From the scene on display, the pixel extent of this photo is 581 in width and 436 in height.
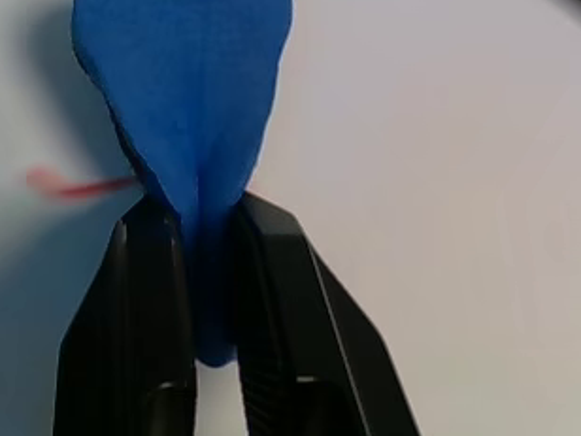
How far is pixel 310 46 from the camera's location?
176 millimetres

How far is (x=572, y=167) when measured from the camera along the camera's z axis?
0.595 feet

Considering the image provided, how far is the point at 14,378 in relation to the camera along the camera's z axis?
0.153 metres

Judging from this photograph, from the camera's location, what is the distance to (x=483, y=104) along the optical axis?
181mm

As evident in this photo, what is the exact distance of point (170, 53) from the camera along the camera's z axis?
131mm

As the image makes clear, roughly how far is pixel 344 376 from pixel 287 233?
0.032m

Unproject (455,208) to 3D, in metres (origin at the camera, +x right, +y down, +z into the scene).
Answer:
(0.037, -0.002, 0.175)

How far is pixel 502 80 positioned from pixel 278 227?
0.090 meters

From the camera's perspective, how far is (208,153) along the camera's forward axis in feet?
0.423

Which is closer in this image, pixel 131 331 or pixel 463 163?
pixel 131 331

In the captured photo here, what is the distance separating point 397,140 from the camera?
17.5cm

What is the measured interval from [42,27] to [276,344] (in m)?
0.110

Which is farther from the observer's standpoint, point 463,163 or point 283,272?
point 463,163

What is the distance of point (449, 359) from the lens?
16.8cm

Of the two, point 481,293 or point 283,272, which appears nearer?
point 283,272

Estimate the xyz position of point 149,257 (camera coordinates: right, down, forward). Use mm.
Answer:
(-20, 5, 103)

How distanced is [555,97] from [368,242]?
0.193 feet
